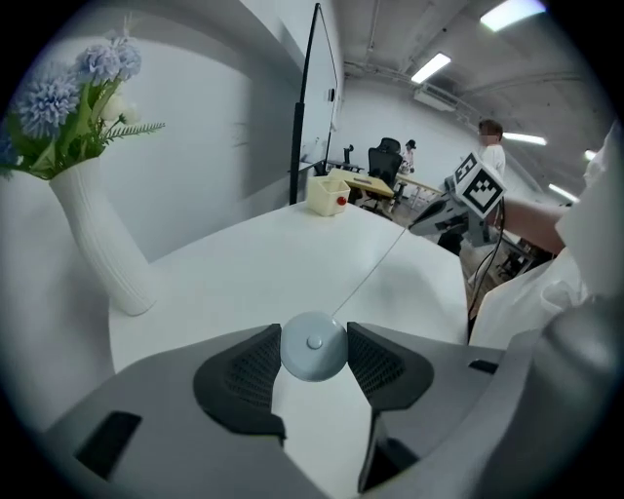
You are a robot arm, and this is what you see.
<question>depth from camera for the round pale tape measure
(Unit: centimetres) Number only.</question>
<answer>8</answer>
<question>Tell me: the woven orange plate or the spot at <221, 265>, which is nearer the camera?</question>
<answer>Not in this picture.</answer>
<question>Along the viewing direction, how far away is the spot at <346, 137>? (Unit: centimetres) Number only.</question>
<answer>318</answer>
